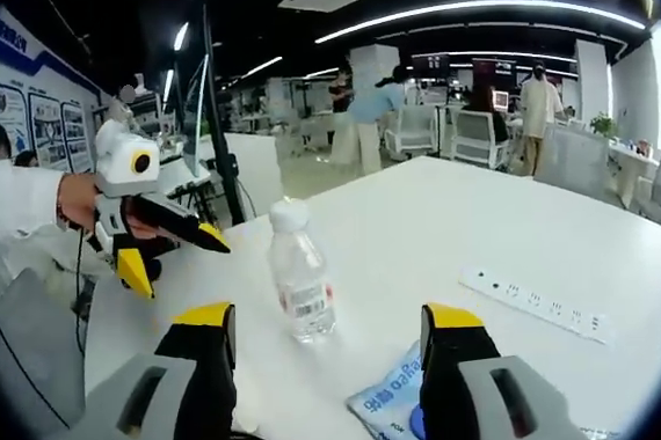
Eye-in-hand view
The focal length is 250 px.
If the cap at (290, 213) were moved to the other side of the white strip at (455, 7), which way would it travel in the picture, left or right?
Right
From the camera's view, which side of the bottle at (298, 263) should I push, right or left, to slide it away from the white strip?
Right
If something moved straight from the lens to each object at the same pace, which trip, to the white strip or the cap at (290, 213), would be quicker?
The cap
